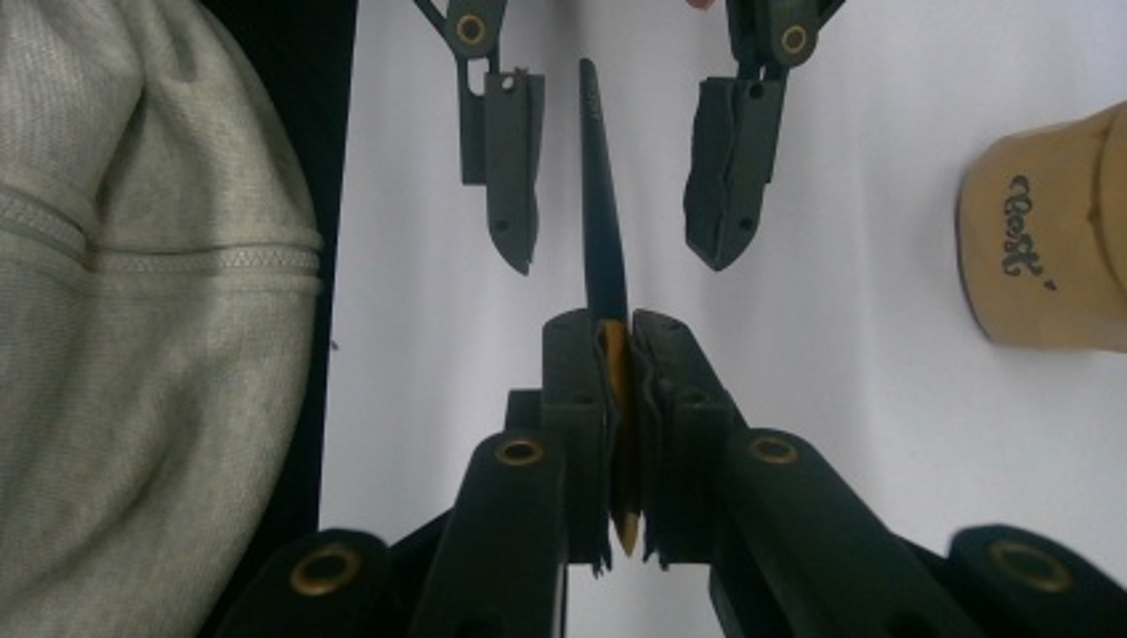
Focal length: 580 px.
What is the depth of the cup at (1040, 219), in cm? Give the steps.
Real size ≈ 7.0 cm
Edges: (1040, 131), (1040, 346)
Size in pixels = 346 − 131 = 215 px
Depth = focal length × real size ÷ size in pixels = 580 × 7.0 ÷ 215 = 18.9 cm
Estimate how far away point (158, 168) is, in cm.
23.1
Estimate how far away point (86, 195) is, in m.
0.185
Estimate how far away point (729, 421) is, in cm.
7.8
